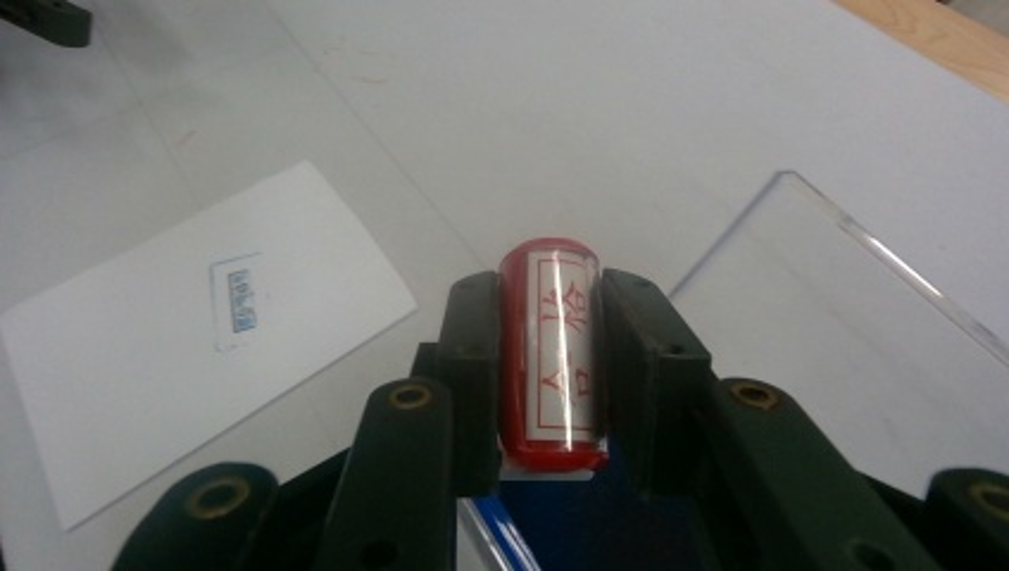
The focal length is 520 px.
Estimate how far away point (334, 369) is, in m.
0.208
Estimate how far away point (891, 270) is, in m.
0.236
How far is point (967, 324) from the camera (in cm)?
22.3
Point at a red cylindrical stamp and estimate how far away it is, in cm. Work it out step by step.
Position in the image: (550, 327)
Edges: (545, 238), (554, 469)
Apparent span = √((554 - 545)² + (469 - 238)²) = 231 px
Real span ≈ 4.0 cm
Distance from the camera = focal length × real span / apparent span = 520 × 4.0 / 231 = 9.0 cm
